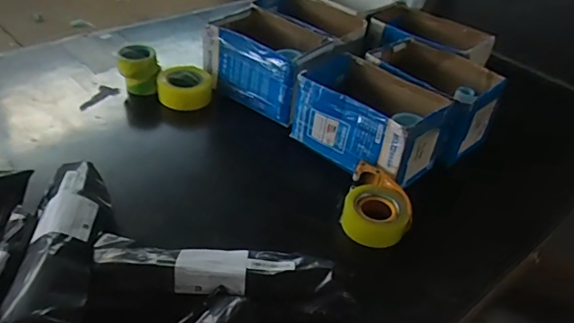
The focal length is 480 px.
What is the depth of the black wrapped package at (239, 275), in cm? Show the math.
Edges: (91, 282), (350, 295)
True span ≈ 38.3 cm
Span in the image = √((350 − 91)² + (295 − 282)²) = 259 px
Distance from the camera = focal length × true span ÷ span in the image = 480 × 38.3 ÷ 259 = 71.0 cm
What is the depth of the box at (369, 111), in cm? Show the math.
Edges: (296, 88), (437, 154)
True span ≈ 32.3 cm
Span in the image = √((437 − 296)² + (154 − 88)²) = 156 px
Distance from the camera = focal length × true span ÷ span in the image = 480 × 32.3 ÷ 156 = 99.4 cm
